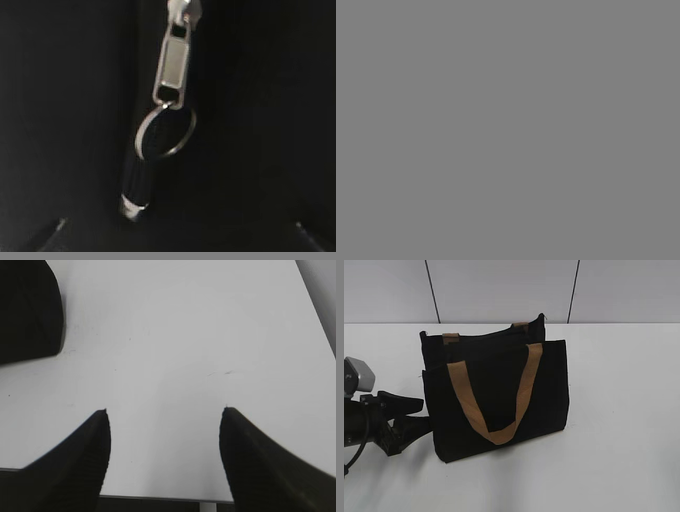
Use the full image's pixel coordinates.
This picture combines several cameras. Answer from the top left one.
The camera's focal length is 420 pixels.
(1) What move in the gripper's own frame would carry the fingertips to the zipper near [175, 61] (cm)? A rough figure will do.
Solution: The zipper near [175, 61] is 0 cm to the left, 5 cm up and 2 cm forward.
